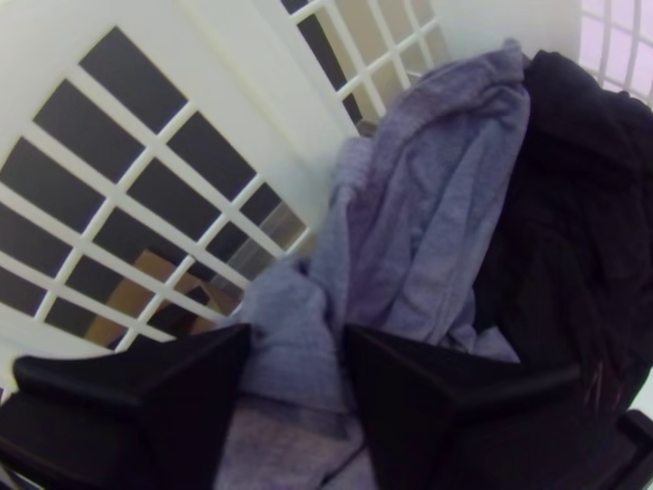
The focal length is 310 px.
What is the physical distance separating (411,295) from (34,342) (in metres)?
0.152

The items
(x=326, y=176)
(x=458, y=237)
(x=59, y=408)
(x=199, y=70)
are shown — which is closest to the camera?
(x=59, y=408)

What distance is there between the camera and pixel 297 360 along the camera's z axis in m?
0.096

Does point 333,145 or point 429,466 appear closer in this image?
point 429,466

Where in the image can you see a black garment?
[599, 218]

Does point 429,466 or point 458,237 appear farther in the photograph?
point 458,237

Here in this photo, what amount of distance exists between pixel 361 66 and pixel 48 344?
179 millimetres

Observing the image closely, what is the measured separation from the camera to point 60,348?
8.8cm

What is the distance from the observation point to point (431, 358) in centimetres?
6.6

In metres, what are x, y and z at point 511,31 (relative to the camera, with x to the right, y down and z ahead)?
(0.119, -0.132, 0.135)

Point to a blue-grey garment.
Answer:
(443,209)

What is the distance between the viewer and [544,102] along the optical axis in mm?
126

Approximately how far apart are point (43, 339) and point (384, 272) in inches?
5.59

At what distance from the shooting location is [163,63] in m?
0.075

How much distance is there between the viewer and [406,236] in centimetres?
12.4

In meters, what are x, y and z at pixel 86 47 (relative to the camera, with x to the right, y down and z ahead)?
(-0.067, -0.058, 0.056)

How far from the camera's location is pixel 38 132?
0.057 meters

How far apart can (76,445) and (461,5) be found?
0.231 m

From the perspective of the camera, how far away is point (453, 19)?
0.138 meters
